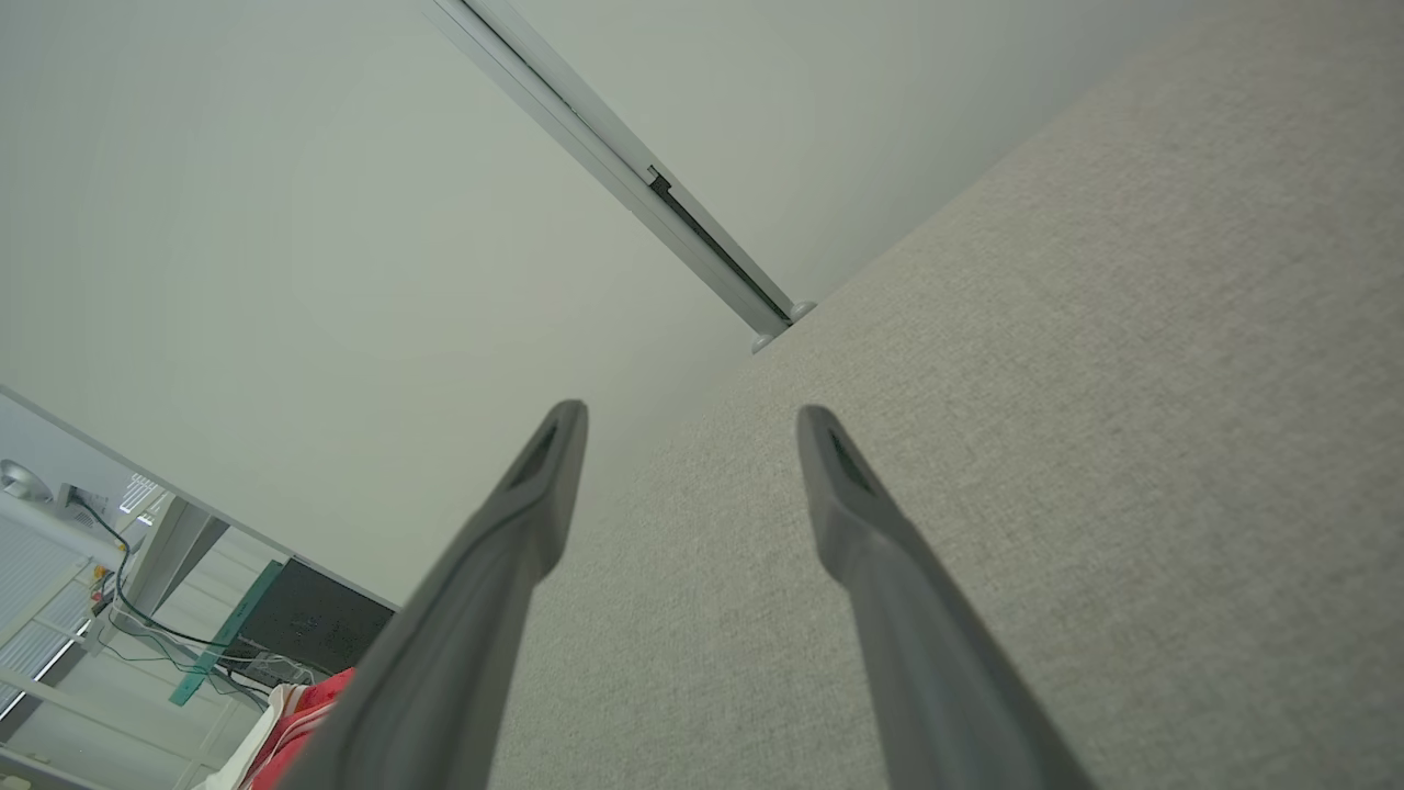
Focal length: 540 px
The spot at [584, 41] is 26.6 centimetres above the work surface.
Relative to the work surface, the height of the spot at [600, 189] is 15.3 centimetres.
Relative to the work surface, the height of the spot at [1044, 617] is 0.0 centimetres.
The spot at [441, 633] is 15.5 centimetres above the work surface.
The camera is 17.6 centimetres above the work surface.
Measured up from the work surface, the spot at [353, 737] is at 15.8 centimetres.
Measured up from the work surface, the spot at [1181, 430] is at 0.0 centimetres.
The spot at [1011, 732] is 11.5 centimetres above the work surface.
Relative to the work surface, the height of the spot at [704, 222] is 3.9 centimetres.
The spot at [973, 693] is 11.6 centimetres above the work surface.
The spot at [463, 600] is 15.4 centimetres above the work surface.
